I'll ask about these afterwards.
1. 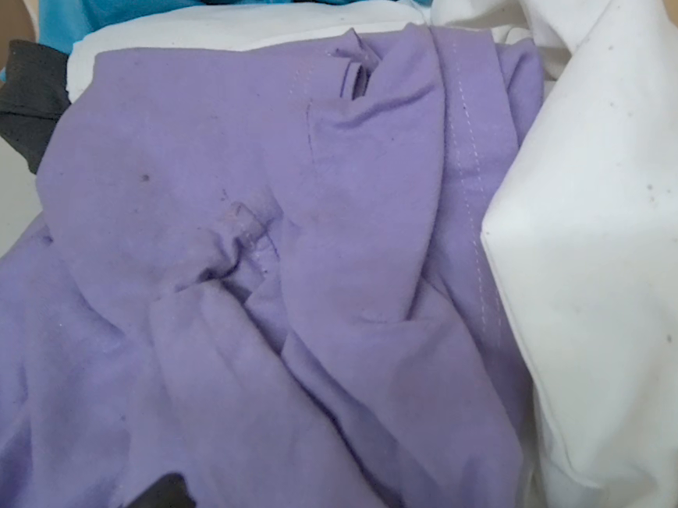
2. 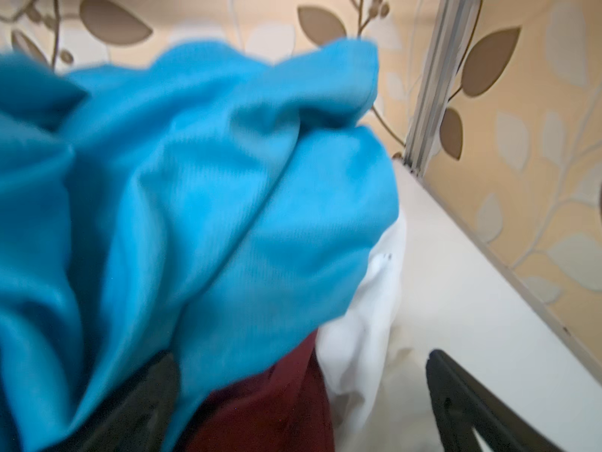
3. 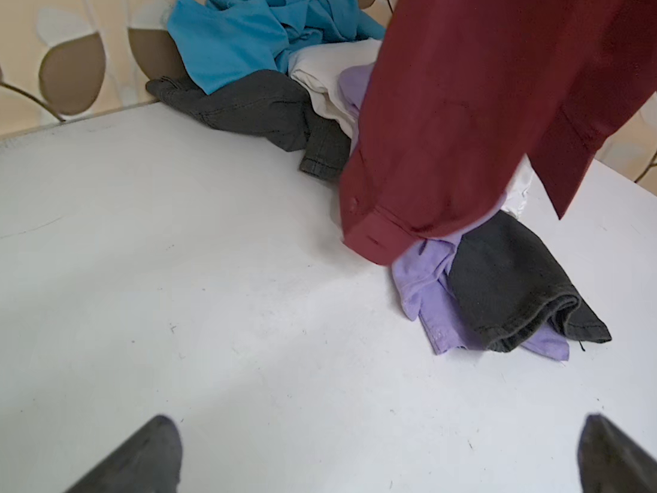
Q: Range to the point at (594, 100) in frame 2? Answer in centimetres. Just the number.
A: 24.0
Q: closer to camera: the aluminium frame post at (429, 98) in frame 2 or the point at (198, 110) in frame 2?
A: point at (198, 110) in frame 2
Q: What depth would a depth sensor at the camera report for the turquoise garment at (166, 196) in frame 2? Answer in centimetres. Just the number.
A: 9.0
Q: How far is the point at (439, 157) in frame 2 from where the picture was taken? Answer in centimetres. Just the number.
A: 46.4
